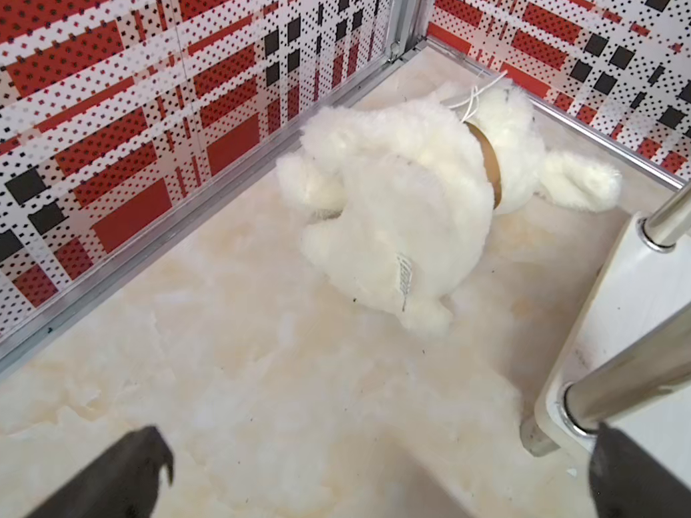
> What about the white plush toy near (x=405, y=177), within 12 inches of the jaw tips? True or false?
true
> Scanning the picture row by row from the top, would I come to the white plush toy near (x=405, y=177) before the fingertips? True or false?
true
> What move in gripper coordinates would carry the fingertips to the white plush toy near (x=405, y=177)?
right 0.9 inches, down 1.1 inches, forward 7.7 inches
